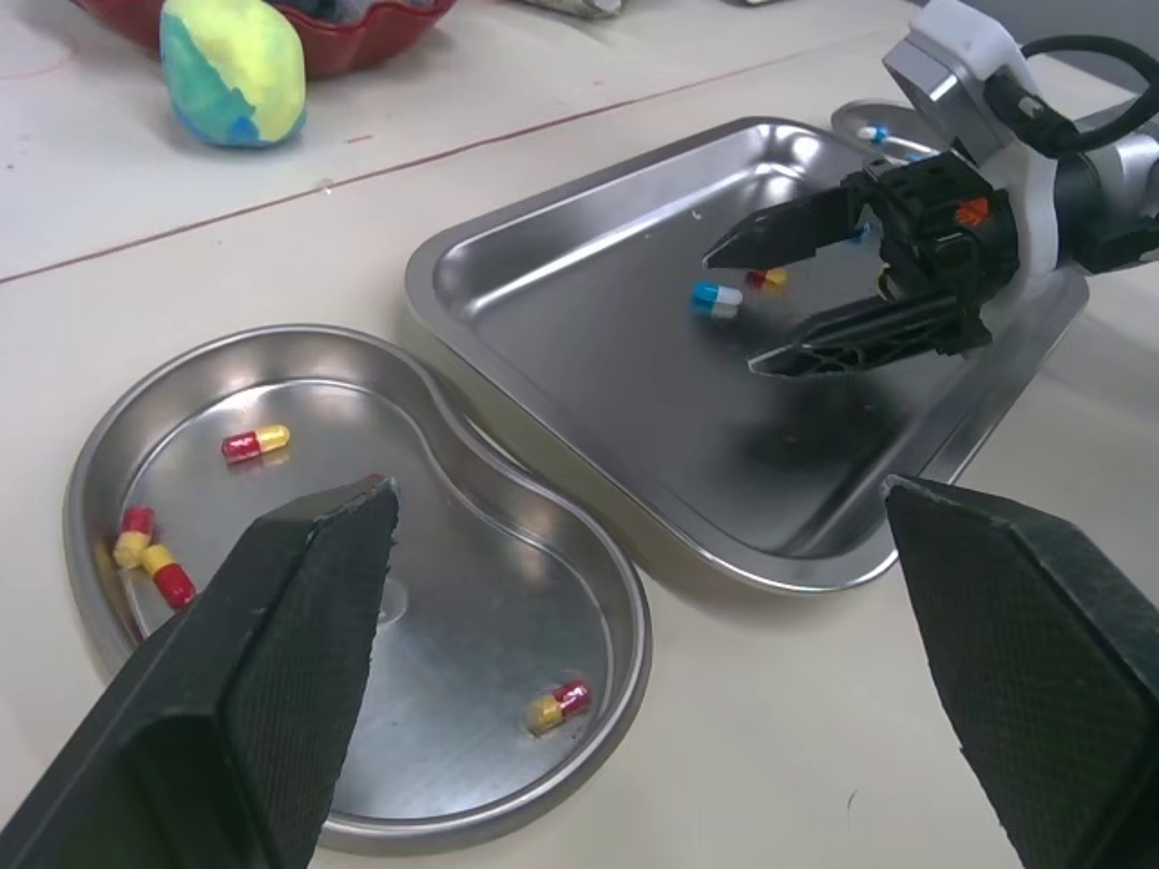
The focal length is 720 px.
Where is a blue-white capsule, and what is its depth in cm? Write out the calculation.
Position in the image: (716, 301)
Endpoints: (692, 296), (740, 306)
Size in pixels = sqrt((740 - 692)^2 + (306 - 296)^2) = 49 px
Physical size ≈ 2.2 cm
Depth = focal length * physical size / size in pixels = 720 * 2.2 / 49 = 32.3 cm
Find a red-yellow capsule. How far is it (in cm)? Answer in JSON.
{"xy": [770, 279], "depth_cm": 34.4}
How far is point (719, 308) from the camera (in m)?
0.322
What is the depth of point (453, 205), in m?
0.344
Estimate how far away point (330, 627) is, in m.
0.076
